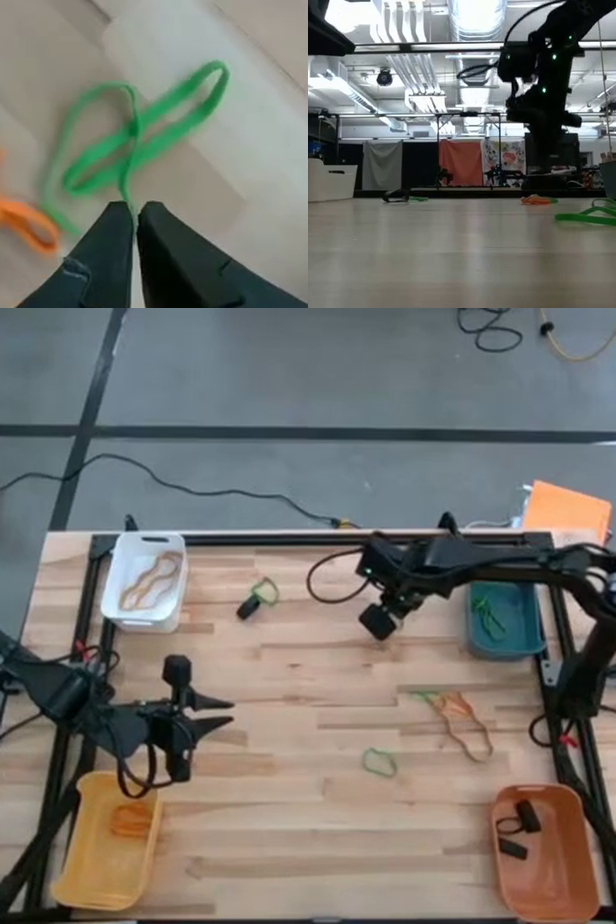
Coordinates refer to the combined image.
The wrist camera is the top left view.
**Question:** what is distance of the surface at 145,148 to the camera
A rough figure will do. Reply in plain English.
**Answer:** Roughly 7 inches from the viewpoint.

**Question:** Let me know the depth of the surface at 271,40. A rough figure will do. Reply in plain English.
**Answer:** 8 inches from the camera.

**Question:** Let me know the depth of the surface at 155,104. A rough figure will do. Reply in plain English.
**Answer:** Estimated at 7 inches.

**Question:** Please determine how far apart the surface at 90,73 and the surface at 283,195 are. A rough figure will do. Reply in plain English.
**Answer:** It's about 4 inches.

